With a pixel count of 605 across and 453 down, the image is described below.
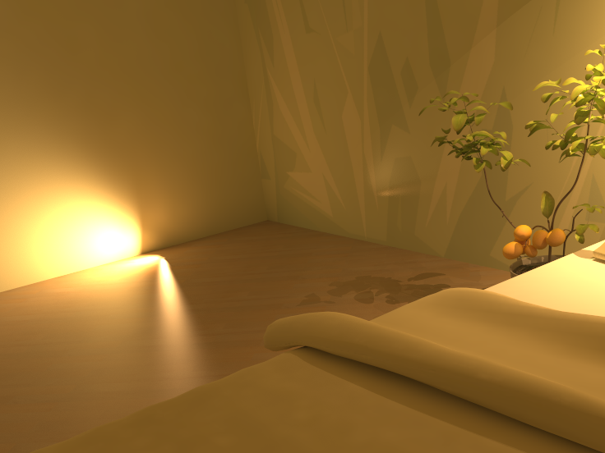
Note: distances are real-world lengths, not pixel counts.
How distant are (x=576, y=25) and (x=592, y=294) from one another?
1.29 meters

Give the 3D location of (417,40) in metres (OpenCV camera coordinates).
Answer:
(0.52, -0.83, 3.30)

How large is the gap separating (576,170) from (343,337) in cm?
170

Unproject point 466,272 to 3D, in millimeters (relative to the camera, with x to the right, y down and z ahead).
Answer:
(733, 204, 3230)

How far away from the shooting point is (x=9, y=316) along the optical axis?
3.47 meters

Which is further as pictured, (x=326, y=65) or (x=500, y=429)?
(x=326, y=65)

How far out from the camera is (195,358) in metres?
2.67

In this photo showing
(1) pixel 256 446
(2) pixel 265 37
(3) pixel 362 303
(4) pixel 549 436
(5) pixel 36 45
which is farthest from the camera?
(2) pixel 265 37

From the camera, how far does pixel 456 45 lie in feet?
10.2

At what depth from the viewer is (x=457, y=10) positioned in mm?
3068

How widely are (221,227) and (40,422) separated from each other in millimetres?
2394

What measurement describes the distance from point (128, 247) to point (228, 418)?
3143 millimetres

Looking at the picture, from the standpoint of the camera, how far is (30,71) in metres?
3.88

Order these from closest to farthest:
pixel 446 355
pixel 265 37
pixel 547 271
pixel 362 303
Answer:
pixel 446 355 → pixel 547 271 → pixel 362 303 → pixel 265 37

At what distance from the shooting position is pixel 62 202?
404cm

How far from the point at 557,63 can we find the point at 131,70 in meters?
2.42

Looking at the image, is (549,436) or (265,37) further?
(265,37)

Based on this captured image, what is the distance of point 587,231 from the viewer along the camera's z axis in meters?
2.78

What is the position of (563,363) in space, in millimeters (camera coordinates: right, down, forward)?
(481, 252, 1319)

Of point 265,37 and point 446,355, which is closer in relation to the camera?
point 446,355

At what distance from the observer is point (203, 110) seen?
14.6 feet

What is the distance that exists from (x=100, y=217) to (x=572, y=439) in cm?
351

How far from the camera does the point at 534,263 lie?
2495 mm
